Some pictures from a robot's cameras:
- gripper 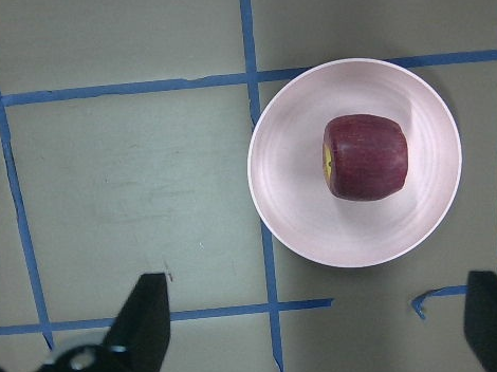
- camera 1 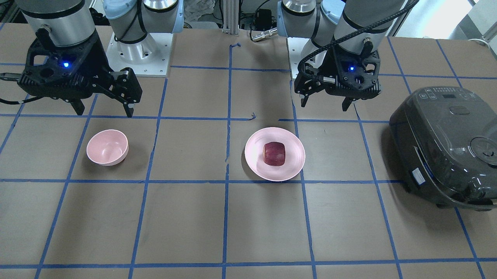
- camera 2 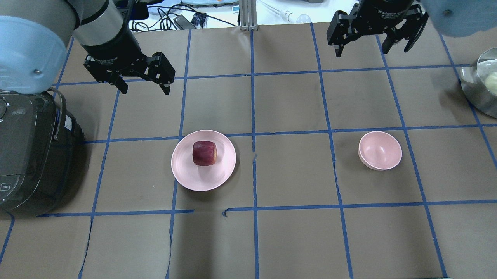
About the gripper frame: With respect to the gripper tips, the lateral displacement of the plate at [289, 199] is 1.0 centimetres to the left.
